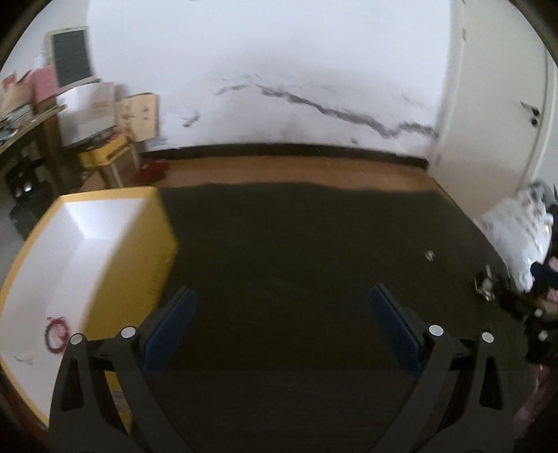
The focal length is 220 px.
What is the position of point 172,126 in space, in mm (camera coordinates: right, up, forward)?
(-797, 739, 1327)

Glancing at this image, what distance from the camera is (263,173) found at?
1361 millimetres

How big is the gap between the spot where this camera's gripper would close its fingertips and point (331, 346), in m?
0.138

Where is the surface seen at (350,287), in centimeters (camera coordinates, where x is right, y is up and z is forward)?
(9.3, -8.2, 26.5)

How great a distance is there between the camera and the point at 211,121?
1.339 metres

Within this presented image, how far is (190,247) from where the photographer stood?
1.008 feet

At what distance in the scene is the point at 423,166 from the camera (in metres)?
1.575

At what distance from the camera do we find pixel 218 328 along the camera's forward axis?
220 millimetres

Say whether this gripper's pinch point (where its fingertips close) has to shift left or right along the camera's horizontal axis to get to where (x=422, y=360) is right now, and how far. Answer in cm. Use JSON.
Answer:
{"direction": "right", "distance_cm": 5.0}

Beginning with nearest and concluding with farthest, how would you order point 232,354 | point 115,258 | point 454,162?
point 115,258 < point 232,354 < point 454,162

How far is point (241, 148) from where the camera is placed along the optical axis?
149.2 cm

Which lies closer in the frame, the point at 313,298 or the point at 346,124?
the point at 313,298

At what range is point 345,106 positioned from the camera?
1.301 m

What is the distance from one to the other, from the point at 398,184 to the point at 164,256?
152.3 centimetres

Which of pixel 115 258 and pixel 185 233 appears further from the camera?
pixel 185 233

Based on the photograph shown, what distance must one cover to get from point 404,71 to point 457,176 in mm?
885

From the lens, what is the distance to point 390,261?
0.298 meters

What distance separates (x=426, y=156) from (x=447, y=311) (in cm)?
184.1

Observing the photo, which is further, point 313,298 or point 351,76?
point 351,76

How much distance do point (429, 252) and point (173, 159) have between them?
172.0 cm

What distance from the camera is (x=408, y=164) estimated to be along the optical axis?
62.23 inches

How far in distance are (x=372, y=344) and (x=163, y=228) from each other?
301 millimetres

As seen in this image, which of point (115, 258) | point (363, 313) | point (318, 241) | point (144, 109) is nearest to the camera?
point (115, 258)

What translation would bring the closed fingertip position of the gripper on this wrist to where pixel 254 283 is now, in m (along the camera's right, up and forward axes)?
(-0.032, -0.039, 0.136)

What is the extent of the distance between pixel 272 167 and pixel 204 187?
41.02 inches

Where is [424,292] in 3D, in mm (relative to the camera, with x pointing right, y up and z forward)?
(215, -98, 253)

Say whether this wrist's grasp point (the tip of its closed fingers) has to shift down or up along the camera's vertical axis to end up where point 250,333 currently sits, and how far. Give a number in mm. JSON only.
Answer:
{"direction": "down", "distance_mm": 86}
